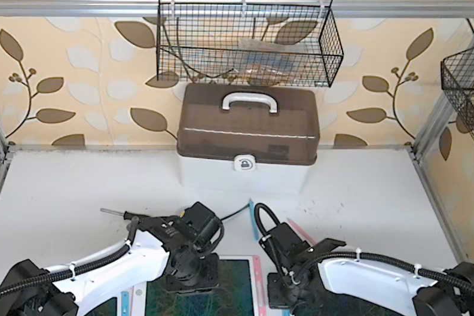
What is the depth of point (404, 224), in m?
1.071
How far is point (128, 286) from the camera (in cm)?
58.6
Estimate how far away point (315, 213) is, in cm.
109.9
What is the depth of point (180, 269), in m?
0.671
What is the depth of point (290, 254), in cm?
75.5
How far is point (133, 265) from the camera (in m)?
0.573
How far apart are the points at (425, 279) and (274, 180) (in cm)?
57.0
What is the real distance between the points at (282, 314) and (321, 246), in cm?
26.4
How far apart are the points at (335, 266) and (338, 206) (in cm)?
50.1
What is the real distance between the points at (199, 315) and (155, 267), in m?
0.348
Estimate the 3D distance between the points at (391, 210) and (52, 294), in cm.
90.1
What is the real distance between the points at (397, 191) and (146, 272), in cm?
81.3
